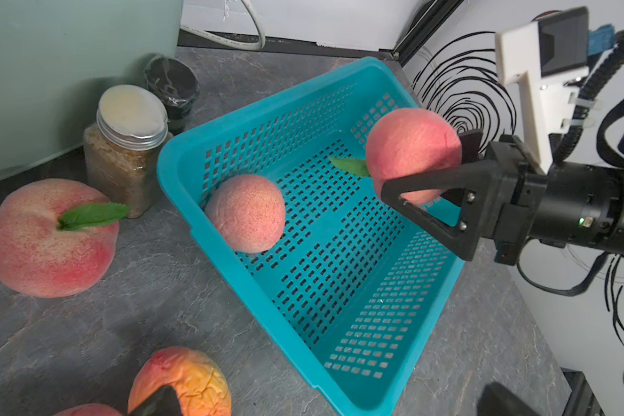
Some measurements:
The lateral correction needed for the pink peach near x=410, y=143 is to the right.
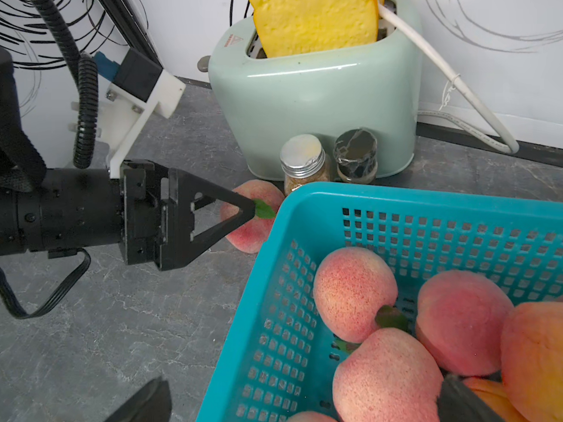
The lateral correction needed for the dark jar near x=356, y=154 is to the right.
